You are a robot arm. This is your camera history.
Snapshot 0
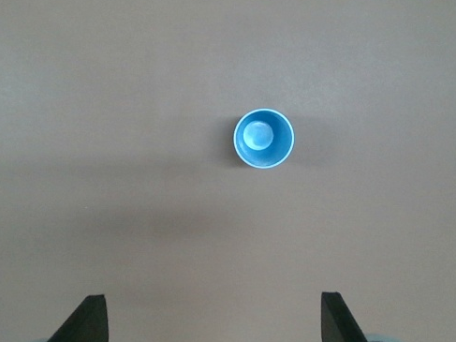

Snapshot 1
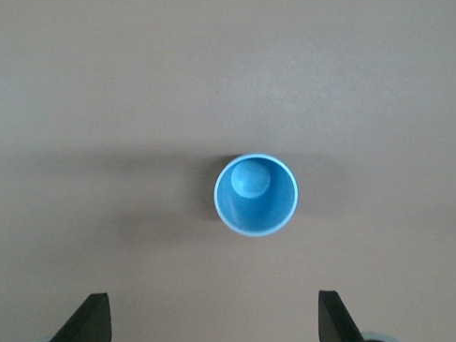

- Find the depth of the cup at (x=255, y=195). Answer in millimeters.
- 446 mm
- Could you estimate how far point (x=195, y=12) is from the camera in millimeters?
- 418 mm
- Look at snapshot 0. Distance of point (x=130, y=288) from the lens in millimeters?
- 622 mm
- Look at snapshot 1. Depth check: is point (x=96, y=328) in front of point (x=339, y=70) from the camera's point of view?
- yes
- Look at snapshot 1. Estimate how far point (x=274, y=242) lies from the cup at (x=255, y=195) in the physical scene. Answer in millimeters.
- 65 mm
